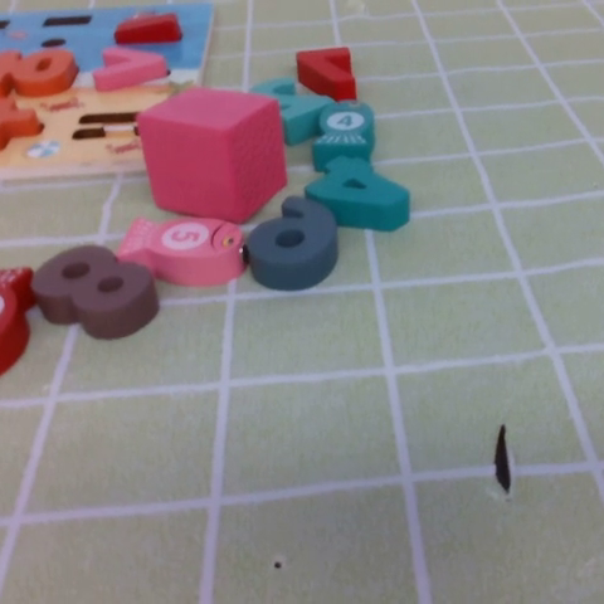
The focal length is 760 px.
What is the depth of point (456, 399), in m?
0.225
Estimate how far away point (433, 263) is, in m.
0.274
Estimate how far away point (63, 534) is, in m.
0.193
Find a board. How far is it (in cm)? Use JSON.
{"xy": [189, 24], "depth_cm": 43.3}
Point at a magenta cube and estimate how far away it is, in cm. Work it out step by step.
Pixel: (213, 152)
Edge pixels: (145, 161), (284, 150)
Span in pixels = sqrt((284 - 145)**2 + (161 - 150)**2) = 139 px
Physical span ~ 5.3 cm
Depth = focal length * physical span / span in pixels = 760 * 5.3 / 139 = 29.0 cm
